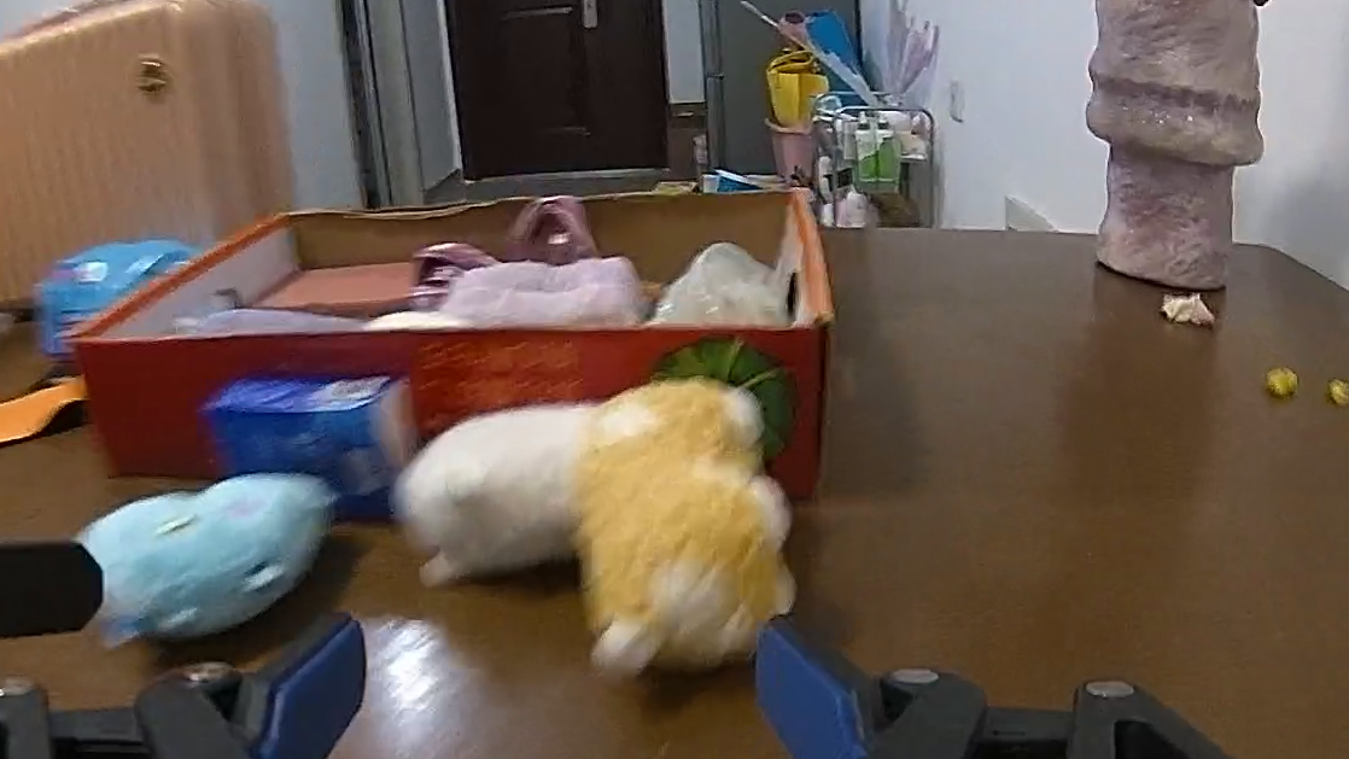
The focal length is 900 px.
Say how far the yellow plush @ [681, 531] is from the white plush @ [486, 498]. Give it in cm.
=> My estimate is 7.0 cm.
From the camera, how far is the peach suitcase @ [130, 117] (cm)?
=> The camera is 56.7 cm from the peach suitcase @ [130, 117].
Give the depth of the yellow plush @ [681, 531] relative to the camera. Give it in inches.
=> 9.0 in, roughly.
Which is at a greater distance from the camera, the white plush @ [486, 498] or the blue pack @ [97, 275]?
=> I think the blue pack.
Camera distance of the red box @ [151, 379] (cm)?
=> I'd say 35.1 cm.
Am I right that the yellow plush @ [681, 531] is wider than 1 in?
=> Yes
